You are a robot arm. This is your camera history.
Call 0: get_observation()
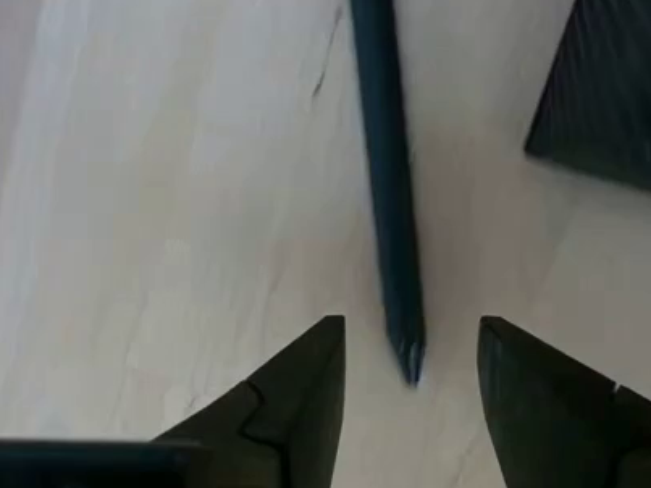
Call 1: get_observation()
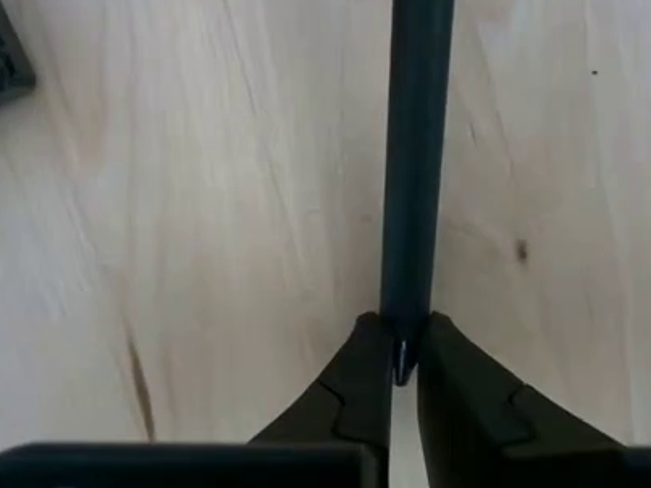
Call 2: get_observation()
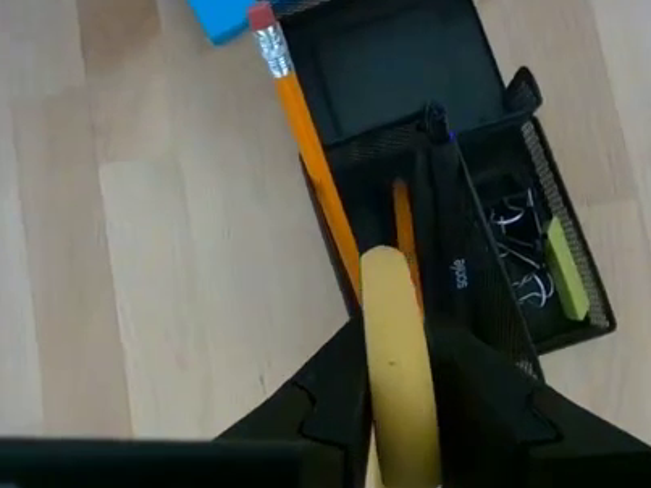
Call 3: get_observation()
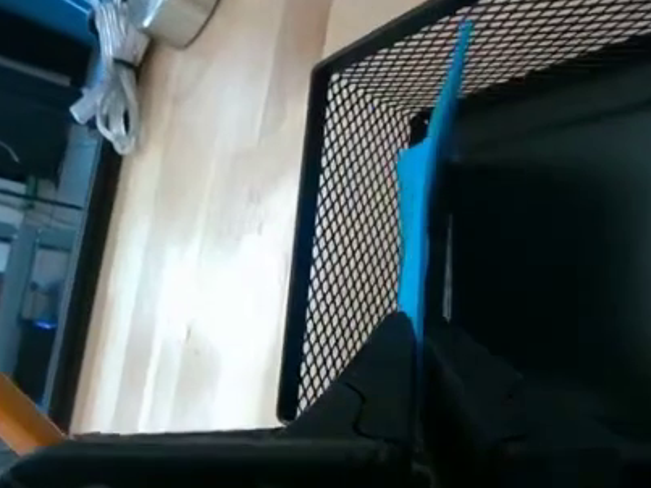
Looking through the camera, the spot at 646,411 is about 11.2 cm away.
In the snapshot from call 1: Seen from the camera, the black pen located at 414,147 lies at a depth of 8.7 cm.
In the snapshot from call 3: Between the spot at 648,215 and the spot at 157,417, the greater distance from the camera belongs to the spot at 157,417.
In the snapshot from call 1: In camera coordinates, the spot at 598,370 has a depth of 9.5 cm.
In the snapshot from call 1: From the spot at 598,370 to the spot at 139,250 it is 9.1 cm.
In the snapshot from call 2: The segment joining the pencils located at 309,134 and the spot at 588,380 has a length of 19.1 cm.
